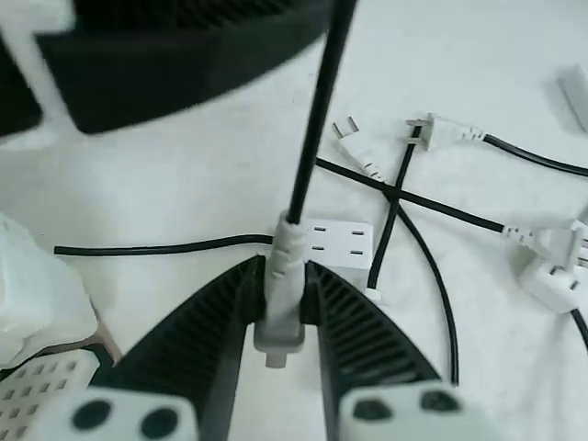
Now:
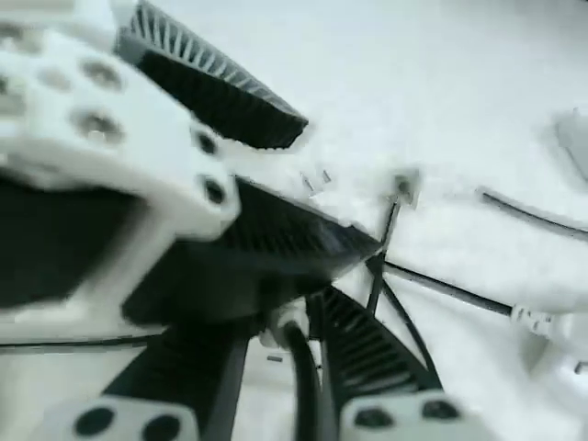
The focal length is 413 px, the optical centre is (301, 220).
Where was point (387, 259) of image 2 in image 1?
[402, 188]
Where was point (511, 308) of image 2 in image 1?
[503, 226]
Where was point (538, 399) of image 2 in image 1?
[522, 297]
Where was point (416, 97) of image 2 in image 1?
[431, 54]
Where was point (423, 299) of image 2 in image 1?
[432, 222]
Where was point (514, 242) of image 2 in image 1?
[510, 176]
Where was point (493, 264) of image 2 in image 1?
[492, 194]
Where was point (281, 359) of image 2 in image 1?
hidden
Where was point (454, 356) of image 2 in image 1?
[455, 265]
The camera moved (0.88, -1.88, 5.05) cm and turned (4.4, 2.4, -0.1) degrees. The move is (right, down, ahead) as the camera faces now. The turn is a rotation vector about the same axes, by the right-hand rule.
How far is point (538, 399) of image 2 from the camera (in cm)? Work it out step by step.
Match in image 1: (522, 297)
Lens distortion: small
Corrected for the turn = (522, 297) rotated by (-4.4, -2.4, 0.1) degrees = (504, 329)
Disparity in y = 329 - 399 = -70 px
Pixels from centre = 329 - 220 = 109 px
Depth = (focal length * move down - pixels from centre * move ahead) / disparity = (413 * (-1.88) - 109 * 5.05) / (-70) = (-776.44 - 550.45) / (-70) = -1326.89 / (-70) = 19.0 cm
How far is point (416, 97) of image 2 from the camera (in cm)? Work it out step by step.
Match in image 1: (431, 54)
Lens distortion: small
Corrected for the turn = (431, 54) rotated by (-4.4, -2.4, 0.1) degrees = (409, 92)
Disparity in x = 409 - 416 = -7 px, too small to triangulate
Depth ≈ 27.6 cm
